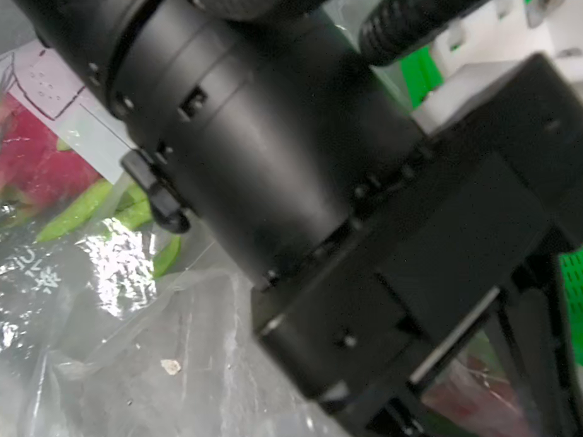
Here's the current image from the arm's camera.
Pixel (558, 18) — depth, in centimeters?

12.2 centimeters

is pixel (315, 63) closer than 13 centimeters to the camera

yep

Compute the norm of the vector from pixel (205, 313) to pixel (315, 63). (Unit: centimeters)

23.7 centimeters

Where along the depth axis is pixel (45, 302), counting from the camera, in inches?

11.4 inches

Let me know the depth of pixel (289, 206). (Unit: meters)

0.082 meters

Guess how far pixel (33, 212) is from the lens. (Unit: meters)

0.275 meters

